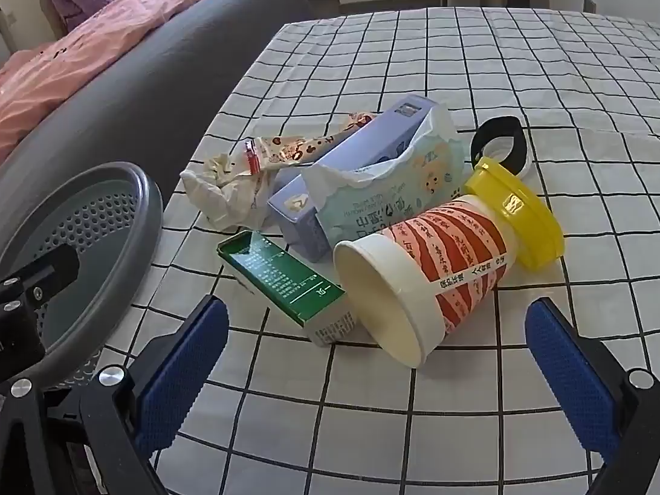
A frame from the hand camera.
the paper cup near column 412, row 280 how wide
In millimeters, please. Approximately 58 mm.
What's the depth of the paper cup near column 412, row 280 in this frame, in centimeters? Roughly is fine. Roughly 15 cm from the viewpoint.
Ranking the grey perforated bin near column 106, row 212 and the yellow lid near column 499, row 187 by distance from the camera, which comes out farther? The grey perforated bin, I'd say.
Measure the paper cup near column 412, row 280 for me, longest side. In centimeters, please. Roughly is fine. Around 10 cm, longest side.
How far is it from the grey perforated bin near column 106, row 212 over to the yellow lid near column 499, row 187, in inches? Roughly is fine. Somewhere around 18 in.
